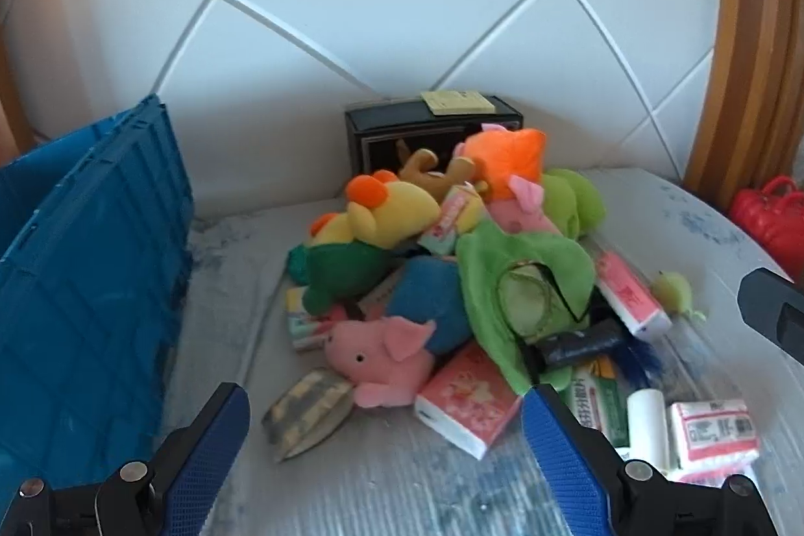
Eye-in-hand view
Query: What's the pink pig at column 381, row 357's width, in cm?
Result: Approximately 11.0 centimetres
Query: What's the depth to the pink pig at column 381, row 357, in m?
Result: Approximately 0.401 metres
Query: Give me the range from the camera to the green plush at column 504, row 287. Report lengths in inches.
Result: Approximately 16.6 inches
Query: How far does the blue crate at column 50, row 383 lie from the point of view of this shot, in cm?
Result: Approximately 20.0 centimetres
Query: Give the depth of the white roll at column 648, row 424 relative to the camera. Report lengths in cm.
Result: Approximately 34.3 centimetres
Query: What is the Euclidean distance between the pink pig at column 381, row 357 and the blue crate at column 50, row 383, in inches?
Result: Approximately 12.1 inches
